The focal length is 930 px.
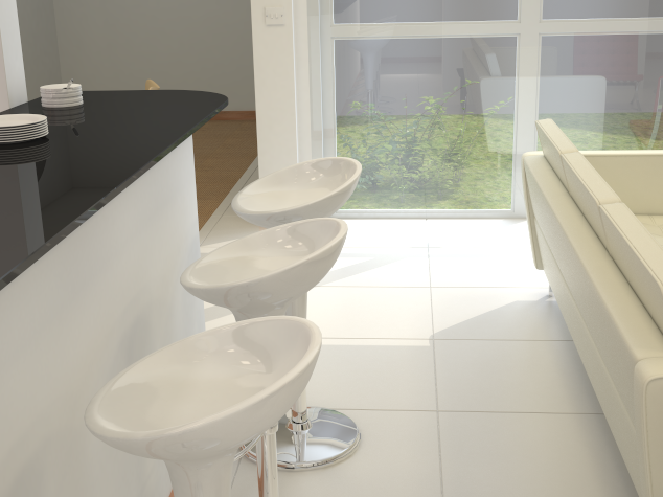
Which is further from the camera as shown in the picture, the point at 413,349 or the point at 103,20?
the point at 103,20

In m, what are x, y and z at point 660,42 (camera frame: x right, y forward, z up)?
(2.03, 5.72, 1.27)

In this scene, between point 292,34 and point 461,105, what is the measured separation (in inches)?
46.2

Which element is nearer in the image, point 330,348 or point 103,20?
point 330,348

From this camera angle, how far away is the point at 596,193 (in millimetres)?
3035

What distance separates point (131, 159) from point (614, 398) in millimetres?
1576

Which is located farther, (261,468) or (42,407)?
(261,468)

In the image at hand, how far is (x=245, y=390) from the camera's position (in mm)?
1758

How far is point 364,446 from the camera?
10.9ft

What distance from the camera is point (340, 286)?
4.94 m

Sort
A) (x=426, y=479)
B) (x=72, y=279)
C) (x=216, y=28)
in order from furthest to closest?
1. (x=216, y=28)
2. (x=426, y=479)
3. (x=72, y=279)

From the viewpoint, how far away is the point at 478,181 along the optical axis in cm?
608

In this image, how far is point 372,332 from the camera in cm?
433

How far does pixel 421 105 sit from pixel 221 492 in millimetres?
4504

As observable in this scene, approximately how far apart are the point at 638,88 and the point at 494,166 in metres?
1.01

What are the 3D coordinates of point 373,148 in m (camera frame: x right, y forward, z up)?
(0.28, 6.07, 0.66)

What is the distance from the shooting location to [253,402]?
1.51 meters

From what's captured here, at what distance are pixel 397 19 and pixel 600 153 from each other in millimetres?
1886

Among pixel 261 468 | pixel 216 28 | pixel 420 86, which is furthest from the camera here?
pixel 216 28

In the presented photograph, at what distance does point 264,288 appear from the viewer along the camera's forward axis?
221cm

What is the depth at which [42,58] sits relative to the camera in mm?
9683

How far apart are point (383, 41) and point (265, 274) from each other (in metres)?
3.94

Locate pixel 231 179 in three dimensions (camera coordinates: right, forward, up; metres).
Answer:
(-0.80, 7.44, 0.56)
